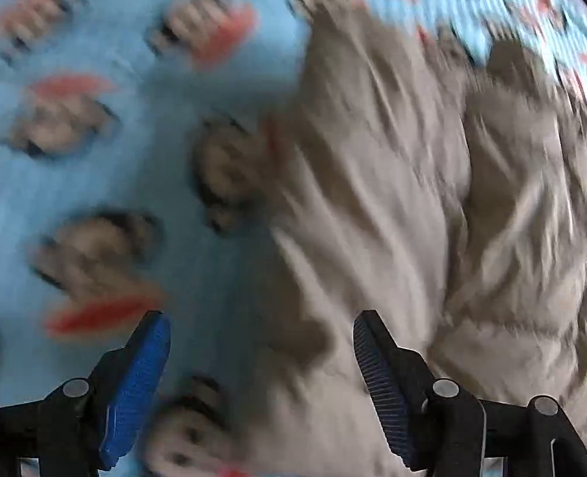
What's the distance from my viewpoint to point (x=71, y=331)? Round it. -> The camera is 7 inches from point (x=71, y=331).
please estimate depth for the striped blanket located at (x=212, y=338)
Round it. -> I don't see a striped blanket.
For this image, is point (x=384, y=85) less than 19 inches away from the camera? Return a boolean. -> true
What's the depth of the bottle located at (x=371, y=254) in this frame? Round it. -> I can't answer that: there isn't a bottle in the photo.
